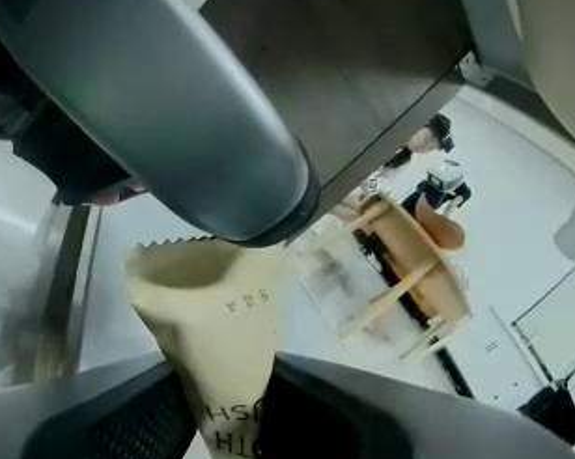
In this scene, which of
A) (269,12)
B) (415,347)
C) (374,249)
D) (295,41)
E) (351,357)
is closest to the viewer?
(269,12)

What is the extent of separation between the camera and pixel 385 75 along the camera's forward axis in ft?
1.508

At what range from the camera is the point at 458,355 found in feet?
8.674

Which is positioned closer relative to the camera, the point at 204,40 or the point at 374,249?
the point at 204,40

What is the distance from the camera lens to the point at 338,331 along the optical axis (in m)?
1.064

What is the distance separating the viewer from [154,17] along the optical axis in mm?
33

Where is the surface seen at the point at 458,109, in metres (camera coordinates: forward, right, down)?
(4.002, 2.700, -1.783)

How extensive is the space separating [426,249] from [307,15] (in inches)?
33.71

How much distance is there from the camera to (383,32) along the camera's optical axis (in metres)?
0.403

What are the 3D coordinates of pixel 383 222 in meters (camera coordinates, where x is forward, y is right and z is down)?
(1.156, 0.391, -0.025)

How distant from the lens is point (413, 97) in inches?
20.24

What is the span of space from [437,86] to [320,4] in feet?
1.002

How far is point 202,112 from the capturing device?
0.041m

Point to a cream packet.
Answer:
(213,319)

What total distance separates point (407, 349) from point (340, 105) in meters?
1.599

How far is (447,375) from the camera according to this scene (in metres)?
2.623

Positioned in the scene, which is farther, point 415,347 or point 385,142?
point 415,347

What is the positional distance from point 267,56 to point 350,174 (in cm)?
29.9
